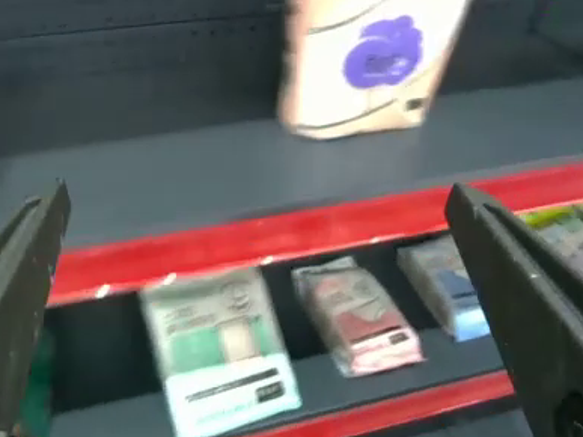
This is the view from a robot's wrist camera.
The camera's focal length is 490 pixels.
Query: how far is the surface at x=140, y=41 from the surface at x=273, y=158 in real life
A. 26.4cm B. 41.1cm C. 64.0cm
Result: A
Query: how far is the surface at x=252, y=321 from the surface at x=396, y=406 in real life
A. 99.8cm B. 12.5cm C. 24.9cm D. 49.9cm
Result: C
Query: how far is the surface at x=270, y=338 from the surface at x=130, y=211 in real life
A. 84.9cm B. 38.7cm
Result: B
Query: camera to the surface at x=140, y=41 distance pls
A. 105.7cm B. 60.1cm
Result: B
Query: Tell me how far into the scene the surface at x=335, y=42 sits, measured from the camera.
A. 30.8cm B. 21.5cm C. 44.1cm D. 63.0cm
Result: C
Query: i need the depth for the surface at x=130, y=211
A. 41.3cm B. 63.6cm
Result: A
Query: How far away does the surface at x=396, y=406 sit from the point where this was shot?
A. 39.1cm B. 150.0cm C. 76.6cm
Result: C
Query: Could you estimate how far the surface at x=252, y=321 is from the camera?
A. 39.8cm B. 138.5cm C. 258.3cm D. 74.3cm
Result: D
